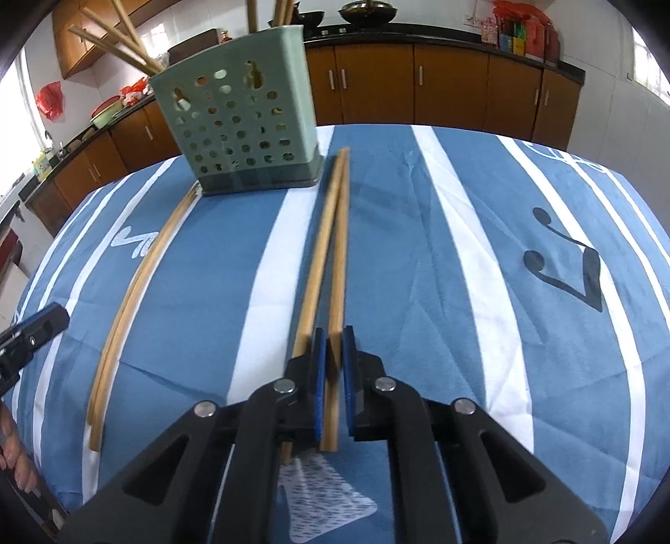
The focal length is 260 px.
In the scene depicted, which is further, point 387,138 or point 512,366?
point 387,138

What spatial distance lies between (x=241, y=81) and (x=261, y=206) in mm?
109

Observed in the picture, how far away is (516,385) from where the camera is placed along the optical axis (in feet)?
0.325

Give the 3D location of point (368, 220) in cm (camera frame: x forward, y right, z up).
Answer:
(18.4, 2.5, 3.8)

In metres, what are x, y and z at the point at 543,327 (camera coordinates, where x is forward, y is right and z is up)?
(0.114, 0.126, -0.033)

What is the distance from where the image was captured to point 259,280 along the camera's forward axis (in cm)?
16.1

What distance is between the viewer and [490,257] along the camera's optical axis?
0.151 metres

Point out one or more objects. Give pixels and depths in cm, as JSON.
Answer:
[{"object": "green perforated utensil holder", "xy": [243, 130], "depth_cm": 17.9}]

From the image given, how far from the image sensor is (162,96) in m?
0.142

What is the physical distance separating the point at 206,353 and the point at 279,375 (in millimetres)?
48

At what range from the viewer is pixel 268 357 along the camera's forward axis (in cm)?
12.8

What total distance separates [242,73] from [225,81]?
1.6 cm

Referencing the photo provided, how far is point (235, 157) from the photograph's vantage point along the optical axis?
20.2 centimetres

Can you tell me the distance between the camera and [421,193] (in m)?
0.199

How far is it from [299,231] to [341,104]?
122.4 centimetres

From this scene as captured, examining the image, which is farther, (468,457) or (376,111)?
(376,111)

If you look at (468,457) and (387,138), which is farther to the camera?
(387,138)

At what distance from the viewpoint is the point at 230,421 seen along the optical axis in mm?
64
